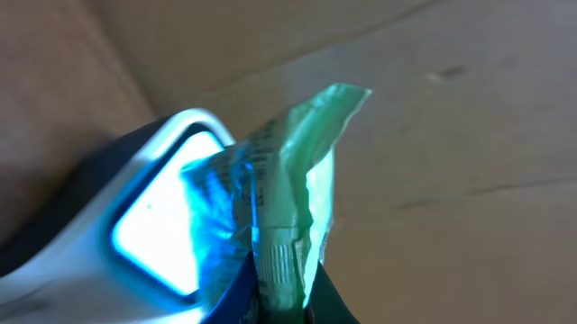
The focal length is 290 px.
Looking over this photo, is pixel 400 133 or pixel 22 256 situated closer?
pixel 22 256

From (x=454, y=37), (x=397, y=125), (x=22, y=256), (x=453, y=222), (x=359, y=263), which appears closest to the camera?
(x=22, y=256)

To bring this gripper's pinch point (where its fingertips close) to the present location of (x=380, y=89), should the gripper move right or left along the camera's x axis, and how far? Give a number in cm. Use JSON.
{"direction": "right", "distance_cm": 6.8}

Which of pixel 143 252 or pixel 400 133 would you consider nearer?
pixel 143 252

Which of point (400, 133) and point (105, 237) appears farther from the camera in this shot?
point (400, 133)

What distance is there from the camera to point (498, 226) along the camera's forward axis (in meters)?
0.230

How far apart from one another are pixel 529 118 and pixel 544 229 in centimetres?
9.4

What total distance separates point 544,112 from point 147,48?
29.3 centimetres

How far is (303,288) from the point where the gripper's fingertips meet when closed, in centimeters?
2.3

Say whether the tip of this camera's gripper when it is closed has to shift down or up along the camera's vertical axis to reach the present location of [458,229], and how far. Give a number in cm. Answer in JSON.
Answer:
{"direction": "down", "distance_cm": 2.2}

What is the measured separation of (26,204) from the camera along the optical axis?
0.499 ft

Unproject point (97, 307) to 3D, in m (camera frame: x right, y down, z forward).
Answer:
(-0.079, 0.062, 0.122)

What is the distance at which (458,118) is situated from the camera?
20.2 centimetres

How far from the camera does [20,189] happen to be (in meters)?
0.151

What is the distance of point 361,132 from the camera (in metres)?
0.226

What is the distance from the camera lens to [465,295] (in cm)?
26.7

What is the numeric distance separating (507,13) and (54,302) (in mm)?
269

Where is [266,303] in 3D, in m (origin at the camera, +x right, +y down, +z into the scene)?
(-0.005, 0.035, 0.072)

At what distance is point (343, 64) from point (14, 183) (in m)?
0.207

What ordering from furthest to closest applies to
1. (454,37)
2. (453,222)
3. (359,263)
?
(359,263) > (453,222) > (454,37)

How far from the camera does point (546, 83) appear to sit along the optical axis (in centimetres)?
18.0

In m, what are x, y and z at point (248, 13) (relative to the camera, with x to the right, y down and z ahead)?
(-0.027, -0.107, 0.211)

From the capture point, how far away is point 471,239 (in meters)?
0.241

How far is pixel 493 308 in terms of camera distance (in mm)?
265

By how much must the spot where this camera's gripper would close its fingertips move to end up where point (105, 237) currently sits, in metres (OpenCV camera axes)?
(-0.072, -0.004, 0.021)

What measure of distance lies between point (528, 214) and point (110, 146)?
30.5cm

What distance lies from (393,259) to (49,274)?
9.97 inches
